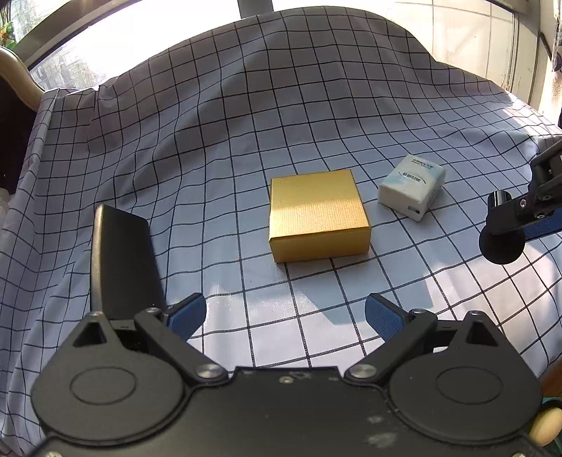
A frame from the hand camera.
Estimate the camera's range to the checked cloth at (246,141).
35.7 cm

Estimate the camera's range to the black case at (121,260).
21.0 cm

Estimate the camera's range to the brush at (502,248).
13.5 cm

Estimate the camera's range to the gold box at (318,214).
22.3 cm

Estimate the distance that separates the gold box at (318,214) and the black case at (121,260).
18.6 cm

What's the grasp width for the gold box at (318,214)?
8.2 cm

